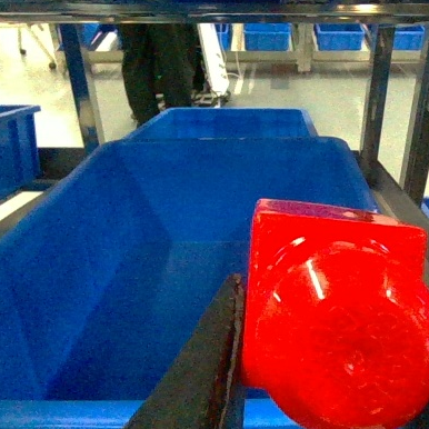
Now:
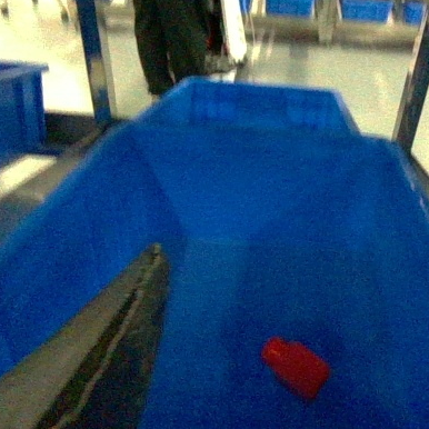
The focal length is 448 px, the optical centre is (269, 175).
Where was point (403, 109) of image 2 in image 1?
[367, 122]
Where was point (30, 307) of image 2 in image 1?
[34, 283]
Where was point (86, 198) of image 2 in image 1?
[77, 201]
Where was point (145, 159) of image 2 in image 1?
[129, 173]
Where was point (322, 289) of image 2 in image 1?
hidden
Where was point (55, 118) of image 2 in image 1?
[47, 152]
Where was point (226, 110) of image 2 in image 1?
[205, 135]
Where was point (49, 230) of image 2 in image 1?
[47, 222]
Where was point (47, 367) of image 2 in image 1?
on the gripper
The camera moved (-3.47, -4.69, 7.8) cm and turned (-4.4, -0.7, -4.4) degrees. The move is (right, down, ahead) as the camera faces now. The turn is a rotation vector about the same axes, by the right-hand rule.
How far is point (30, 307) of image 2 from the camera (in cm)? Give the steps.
Match in image 1: (34, 283)
Lens distortion: small
Without the rotation = (34, 283) rotated by (4.4, 0.7, 4.4) degrees = (38, 229)
Parallax in y = 229 - 307 = -78 px
Pixels from centre = 229 - 175 = 54 px
Depth = (focal length * move down - pixels from centre * move ahead) / parallax = (448 * (-4.69) - 54 * 7.8) / (-78) = (-2101.12 - 421.2) / (-78) = -2522.32 / (-78) = 32.3 cm
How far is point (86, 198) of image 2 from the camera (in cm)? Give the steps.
Match in image 1: (77, 201)
Lens distortion: small
Without the rotation = (77, 201) rotated by (4.4, 0.7, 4.4) degrees = (83, 152)
Parallax in y = 152 - 198 = -46 px
Pixels from centre = 152 - 175 = -23 px
Depth = (focal length * move down - pixels from centre * move ahead) / parallax = (448 * (-4.69) - (-23) * 7.8) / (-46) = (-2101.12 - (-179.4)) / (-46) = -1921.72 / (-46) = 41.8 cm
